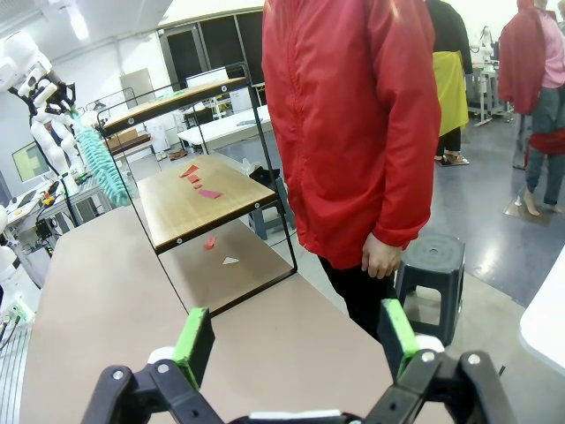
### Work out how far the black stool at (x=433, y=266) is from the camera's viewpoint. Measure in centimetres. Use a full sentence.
Relative to the camera, the black stool at (x=433, y=266) sits at a depth of 106.6 cm.

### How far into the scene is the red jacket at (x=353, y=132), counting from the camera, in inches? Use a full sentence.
In camera coordinates, the red jacket at (x=353, y=132) has a depth of 20.2 in.

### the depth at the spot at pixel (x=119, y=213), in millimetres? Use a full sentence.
The distance between the lens and the spot at pixel (x=119, y=213) is 1053 mm.

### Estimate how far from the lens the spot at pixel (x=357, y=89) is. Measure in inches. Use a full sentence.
The spot at pixel (x=357, y=89) lies at roughly 18.8 in from the camera.

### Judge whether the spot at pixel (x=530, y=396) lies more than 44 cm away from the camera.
Yep

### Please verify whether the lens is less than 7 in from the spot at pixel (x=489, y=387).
Yep

